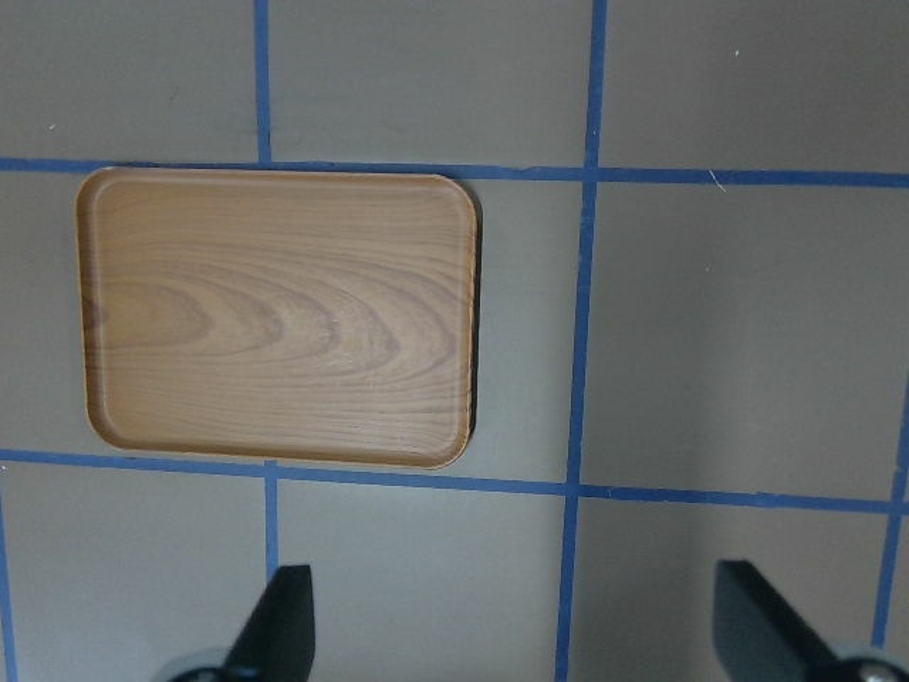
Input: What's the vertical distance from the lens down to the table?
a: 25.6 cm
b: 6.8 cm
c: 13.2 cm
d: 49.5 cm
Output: d
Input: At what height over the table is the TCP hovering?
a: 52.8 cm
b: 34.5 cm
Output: b
